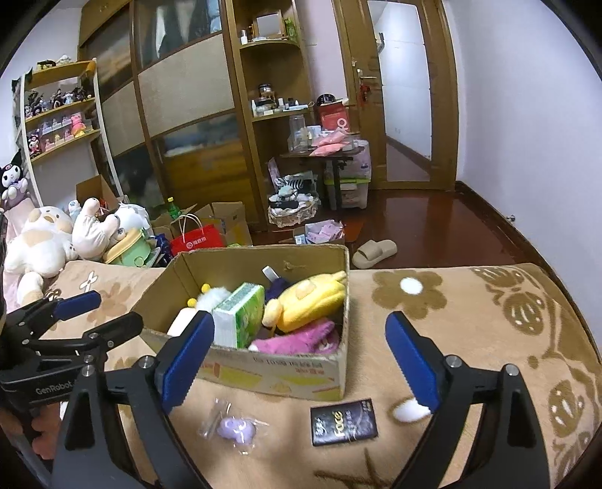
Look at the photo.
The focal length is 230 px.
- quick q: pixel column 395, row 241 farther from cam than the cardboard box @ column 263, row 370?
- Yes.
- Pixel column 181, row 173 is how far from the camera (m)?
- 1.355 meters.
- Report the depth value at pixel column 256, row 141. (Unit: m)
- 1.130 meters.
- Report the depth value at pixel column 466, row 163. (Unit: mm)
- 1466 millimeters.
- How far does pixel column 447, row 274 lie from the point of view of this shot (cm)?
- 32.4 centimeters.
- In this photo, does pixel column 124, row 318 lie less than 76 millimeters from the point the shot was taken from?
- No.
